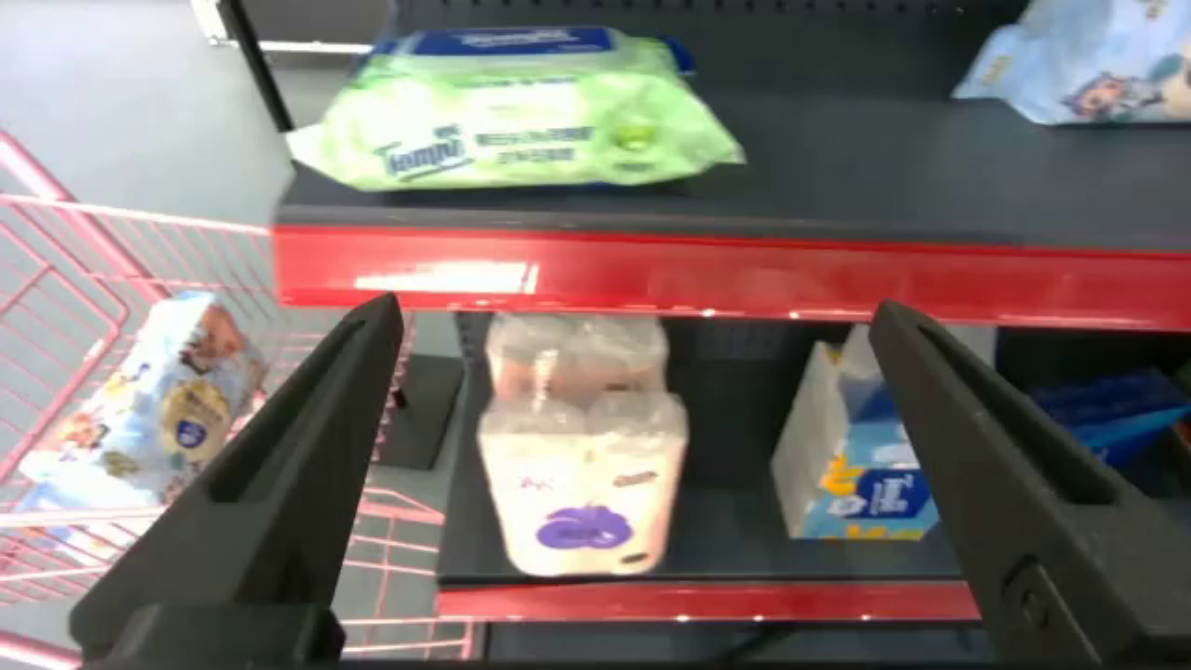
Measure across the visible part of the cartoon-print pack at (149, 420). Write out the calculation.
Physical size: about 21.1 cm
Endpoints: (76, 507), (235, 320)
Size in pixels = sqrt((235 - 76)^2 + (507 - 320)^2) = 245 px
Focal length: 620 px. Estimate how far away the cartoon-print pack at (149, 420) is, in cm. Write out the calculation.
Depth = focal length * physical size / size in pixels = 620 * 21.1 / 245 = 53.4 cm
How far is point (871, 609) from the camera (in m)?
0.614
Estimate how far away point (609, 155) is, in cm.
27.5
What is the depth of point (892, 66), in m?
0.413
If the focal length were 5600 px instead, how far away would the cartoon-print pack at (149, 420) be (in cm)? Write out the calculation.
Depth = focal length * physical size / size in pixels = 5600 * 21.1 / 245 = 482.3 cm
